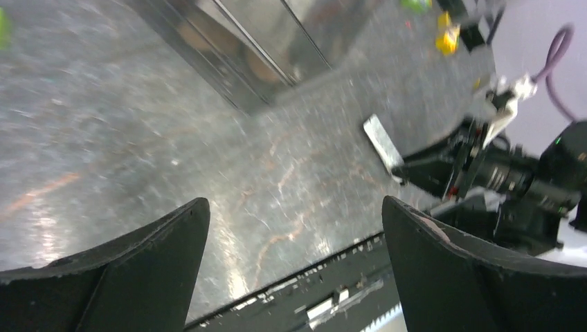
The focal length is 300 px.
1. Give me the depth of the surface at (x=38, y=158). Answer in a sentence.
Its depth is about 0.243 meters.
2. Give me the depth of the surface at (x=557, y=127). Answer in a sentence.
Its depth is about 0.641 meters.
3. Give me the depth of the surface at (x=342, y=163). Answer in a sentence.
Its depth is about 0.416 meters.
4. Give me the depth of the surface at (x=233, y=14). Answer in a sentence.
Its depth is about 0.214 meters.
5. Give me the depth of the surface at (x=247, y=195). Answer in a sentence.
Its depth is about 0.339 meters.
6. Give me the depth of the surface at (x=532, y=72). Answer in a sentence.
Its depth is about 0.658 meters.
7. What's the range from the camera to the surface at (x=185, y=179)? Tell me briefly.
Depth: 0.304 meters.
